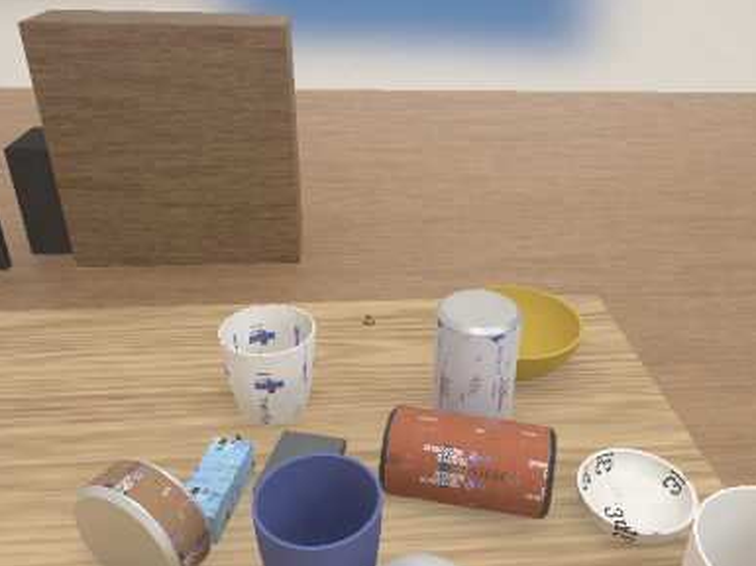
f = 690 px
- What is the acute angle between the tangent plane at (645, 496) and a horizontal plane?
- 0 deg
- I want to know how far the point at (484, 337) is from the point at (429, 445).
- 0.087 m
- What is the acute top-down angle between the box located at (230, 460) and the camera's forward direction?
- 11 deg
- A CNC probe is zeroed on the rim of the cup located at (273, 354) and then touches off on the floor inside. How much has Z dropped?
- 0.071 m
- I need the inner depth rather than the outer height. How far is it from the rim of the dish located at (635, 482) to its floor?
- 0.015 m
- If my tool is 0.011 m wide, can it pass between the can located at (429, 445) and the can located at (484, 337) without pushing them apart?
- no
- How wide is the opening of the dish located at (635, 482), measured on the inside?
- 0.079 m
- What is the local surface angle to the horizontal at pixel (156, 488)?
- 23 deg
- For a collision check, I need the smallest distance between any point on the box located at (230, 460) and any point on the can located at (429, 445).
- 0.103 m
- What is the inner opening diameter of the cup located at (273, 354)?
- 0.076 m
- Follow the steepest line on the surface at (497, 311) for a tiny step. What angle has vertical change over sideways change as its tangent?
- 0 deg
